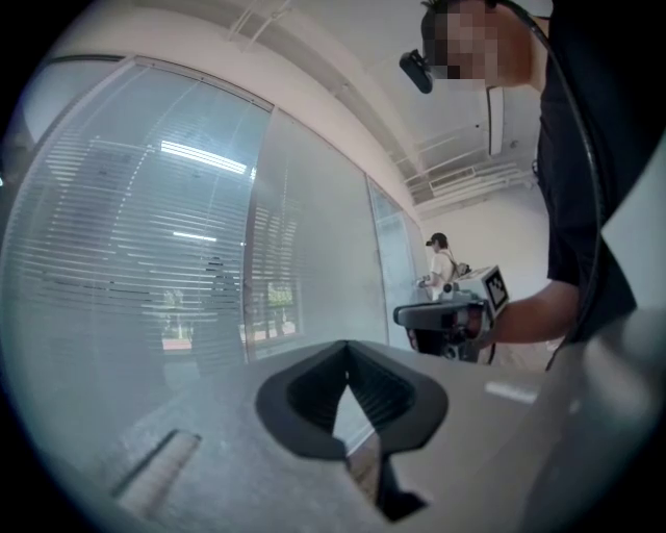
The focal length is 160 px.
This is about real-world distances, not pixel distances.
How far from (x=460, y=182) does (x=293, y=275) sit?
3340 mm

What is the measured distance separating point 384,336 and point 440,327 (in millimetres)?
1140

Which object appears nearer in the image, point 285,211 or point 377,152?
point 285,211

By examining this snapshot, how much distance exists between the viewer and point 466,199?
8.538ft

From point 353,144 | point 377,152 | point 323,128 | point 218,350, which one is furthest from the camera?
point 377,152

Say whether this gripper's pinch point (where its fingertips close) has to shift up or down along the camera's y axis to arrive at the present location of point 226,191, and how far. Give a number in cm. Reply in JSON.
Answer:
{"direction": "up", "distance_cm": 35.4}

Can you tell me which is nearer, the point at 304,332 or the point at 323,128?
the point at 304,332

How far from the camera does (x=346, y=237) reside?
105.9 centimetres

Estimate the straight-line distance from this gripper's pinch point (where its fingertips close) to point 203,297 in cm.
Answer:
56.5

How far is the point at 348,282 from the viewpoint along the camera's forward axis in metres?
0.979

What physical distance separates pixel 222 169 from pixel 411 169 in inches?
134.51

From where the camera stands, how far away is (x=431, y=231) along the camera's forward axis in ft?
10.388

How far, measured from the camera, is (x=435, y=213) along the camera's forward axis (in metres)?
3.125

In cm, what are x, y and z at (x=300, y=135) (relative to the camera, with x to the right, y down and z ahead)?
(-26.3, -90.5, 92.3)

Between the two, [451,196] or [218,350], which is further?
[451,196]

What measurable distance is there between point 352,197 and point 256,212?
83.8 cm

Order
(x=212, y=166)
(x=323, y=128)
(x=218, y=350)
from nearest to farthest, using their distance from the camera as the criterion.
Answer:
(x=218, y=350), (x=212, y=166), (x=323, y=128)

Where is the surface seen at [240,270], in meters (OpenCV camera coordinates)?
(-0.366, 0.026, 0.543)

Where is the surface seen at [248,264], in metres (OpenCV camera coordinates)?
(-0.344, 0.007, 0.560)

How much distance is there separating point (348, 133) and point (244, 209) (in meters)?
1.621

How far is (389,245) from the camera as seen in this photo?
1.568 meters

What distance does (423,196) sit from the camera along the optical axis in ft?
10.166

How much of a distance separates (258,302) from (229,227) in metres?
0.315

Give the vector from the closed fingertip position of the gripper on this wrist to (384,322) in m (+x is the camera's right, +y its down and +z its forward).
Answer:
(0.374, 0.425, 1.091)

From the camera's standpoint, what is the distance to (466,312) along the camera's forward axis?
17.6 centimetres

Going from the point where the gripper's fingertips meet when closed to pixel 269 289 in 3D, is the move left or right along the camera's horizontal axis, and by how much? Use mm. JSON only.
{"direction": "left", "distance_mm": 287}

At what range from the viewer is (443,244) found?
5.113 ft
